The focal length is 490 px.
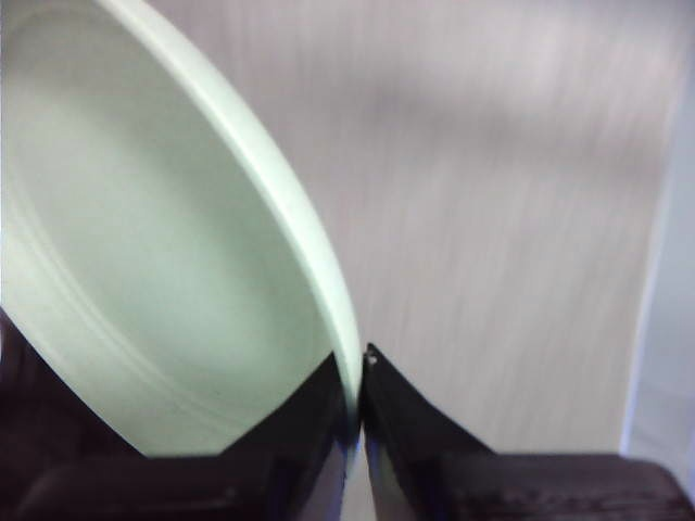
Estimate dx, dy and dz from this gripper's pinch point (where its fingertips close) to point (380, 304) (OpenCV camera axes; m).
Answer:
(0.020, 0.007, 0.255)

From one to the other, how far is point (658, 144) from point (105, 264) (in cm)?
52.9

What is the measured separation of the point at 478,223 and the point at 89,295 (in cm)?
33.1

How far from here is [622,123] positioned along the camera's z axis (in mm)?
523

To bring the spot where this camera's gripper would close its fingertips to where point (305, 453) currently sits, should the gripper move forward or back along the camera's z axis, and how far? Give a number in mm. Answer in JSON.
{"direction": "back", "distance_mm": 53}

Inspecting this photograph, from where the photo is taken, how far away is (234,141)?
0.302 ft

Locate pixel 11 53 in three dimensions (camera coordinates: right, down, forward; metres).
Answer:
(-0.103, -0.062, 0.147)

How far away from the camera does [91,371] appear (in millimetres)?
194

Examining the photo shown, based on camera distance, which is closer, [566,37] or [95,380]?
[95,380]

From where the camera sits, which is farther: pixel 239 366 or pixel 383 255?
pixel 383 255

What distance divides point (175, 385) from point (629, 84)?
585mm

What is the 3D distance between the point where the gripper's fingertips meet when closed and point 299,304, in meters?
0.023

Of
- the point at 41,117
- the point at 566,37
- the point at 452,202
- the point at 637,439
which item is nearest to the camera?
the point at 41,117

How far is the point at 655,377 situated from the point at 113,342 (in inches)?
14.06

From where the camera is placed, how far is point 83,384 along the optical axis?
193 mm

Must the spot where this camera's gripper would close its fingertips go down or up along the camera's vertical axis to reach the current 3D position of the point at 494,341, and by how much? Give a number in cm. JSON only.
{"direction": "down", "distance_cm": 3.3}

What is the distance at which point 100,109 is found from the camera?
14.1 cm

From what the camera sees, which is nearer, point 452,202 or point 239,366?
point 239,366

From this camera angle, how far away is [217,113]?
3.60 inches

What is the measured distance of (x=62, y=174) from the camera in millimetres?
163

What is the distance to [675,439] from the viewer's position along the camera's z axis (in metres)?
0.331

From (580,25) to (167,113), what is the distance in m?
0.655

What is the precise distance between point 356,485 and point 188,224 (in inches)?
8.82

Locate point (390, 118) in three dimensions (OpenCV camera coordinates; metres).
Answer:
(0.037, -0.151, 0.524)

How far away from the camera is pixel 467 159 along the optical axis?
48.9cm

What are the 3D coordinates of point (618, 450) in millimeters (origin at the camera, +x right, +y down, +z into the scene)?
(173, 125, 326)

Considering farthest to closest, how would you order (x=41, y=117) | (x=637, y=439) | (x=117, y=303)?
(x=637, y=439) > (x=117, y=303) > (x=41, y=117)
